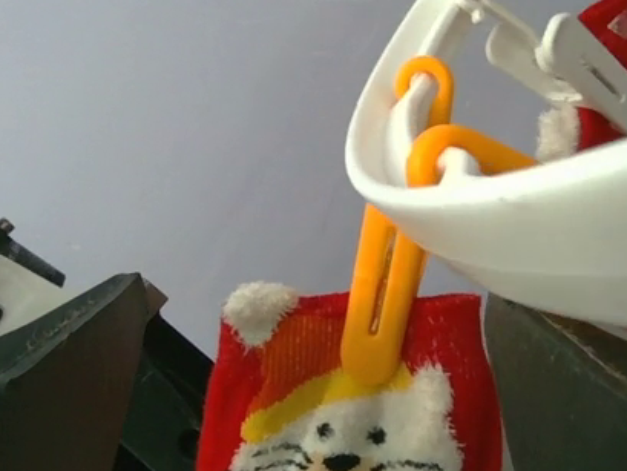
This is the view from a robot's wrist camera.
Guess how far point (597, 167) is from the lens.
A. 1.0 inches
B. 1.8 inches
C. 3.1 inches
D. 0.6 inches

C

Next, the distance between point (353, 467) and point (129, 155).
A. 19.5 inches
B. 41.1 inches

A

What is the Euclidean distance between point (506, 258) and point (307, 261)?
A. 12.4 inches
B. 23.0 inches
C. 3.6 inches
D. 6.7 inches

B

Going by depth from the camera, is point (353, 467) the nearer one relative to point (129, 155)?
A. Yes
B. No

A

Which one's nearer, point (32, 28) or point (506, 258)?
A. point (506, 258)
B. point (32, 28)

A

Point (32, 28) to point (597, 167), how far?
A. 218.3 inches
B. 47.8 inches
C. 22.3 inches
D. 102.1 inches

C

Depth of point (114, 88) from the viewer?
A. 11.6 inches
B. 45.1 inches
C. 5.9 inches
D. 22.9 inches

D

